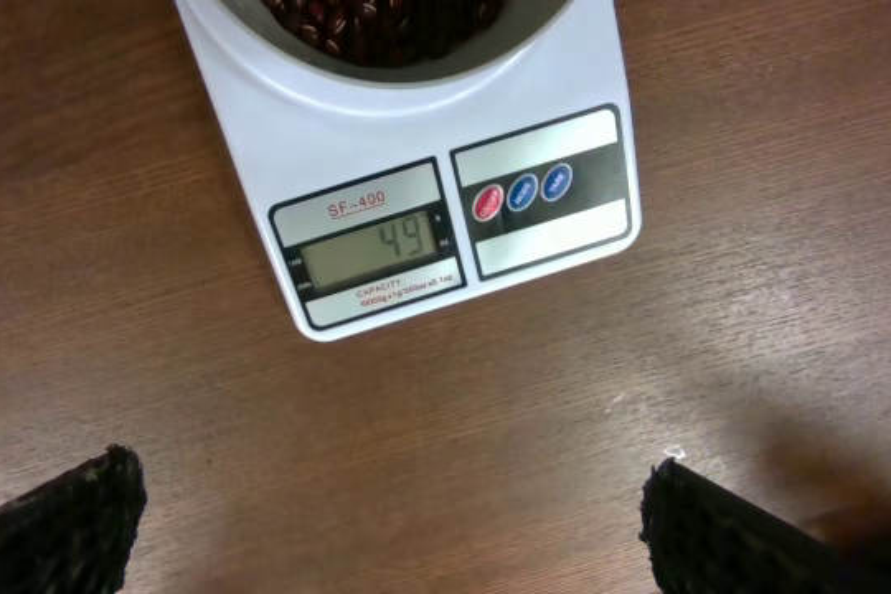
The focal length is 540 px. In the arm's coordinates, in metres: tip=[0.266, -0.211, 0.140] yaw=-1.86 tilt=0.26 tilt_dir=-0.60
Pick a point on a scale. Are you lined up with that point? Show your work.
Scale: at (438, 175)
Going straight down, the gripper lands at: (375, 312)
Offset right in the picture ≈ 0.025 m
Offset up in the picture ≈ 0.056 m
Picture right, in the arm's axes = (cos(yaw), sin(yaw)) = (cos(-1.86), sin(-1.86)) = (-0.285, -0.958)
Picture up, in the arm's axes = (-sin(yaw), cos(yaw)) = (0.958, -0.285)
Move = offset right × picture right + offset up × picture up = 0.025 × (-0.285, -0.958) + 0.056 × (0.958, -0.285) = (0.047, -0.040) m
Goal = tip + move = (0.266, -0.211) + (0.047, -0.040) = (0.313, -0.251) m
Distance to move = √(0.047² + (-0.040)²) = 0.062 m
Lined up (within 0.02 m)? 0.062 ≥ 0.02, so no
